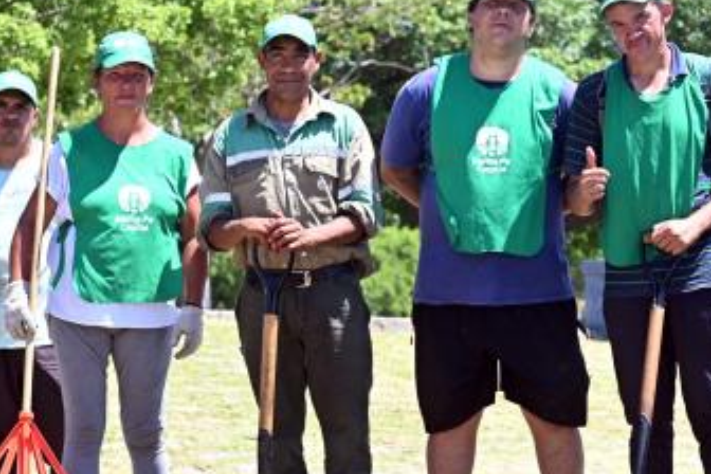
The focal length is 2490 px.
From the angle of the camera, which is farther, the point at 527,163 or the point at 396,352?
the point at 396,352

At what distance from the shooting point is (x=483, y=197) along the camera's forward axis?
814cm

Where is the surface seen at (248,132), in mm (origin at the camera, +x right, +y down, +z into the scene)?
(-360, -354, 8436)

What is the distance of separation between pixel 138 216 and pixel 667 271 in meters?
1.84

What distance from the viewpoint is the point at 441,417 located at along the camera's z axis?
330 inches

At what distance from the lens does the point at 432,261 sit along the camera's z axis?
27.2 ft

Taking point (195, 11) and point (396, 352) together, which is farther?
point (195, 11)

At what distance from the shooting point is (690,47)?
42.6 metres

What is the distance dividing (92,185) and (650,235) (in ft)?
6.41

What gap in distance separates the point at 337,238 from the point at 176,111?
28.3m

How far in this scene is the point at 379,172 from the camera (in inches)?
348

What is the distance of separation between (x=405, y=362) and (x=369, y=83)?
21.9 metres

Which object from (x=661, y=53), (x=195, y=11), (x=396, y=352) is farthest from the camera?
(x=195, y=11)

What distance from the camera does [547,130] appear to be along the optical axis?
27.0 feet

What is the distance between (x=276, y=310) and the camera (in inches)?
328

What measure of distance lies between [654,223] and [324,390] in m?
1.26

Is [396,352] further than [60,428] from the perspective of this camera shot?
Yes

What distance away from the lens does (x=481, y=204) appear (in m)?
8.13

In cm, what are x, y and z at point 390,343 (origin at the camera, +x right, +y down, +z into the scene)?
(35, 106, 2471)

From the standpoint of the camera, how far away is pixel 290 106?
27.5 ft

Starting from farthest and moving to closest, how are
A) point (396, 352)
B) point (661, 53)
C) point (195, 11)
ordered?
point (195, 11)
point (396, 352)
point (661, 53)

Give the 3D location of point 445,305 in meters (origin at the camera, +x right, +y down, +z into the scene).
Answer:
(0.30, 0.23, 8.27)

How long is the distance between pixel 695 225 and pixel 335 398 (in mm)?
1362
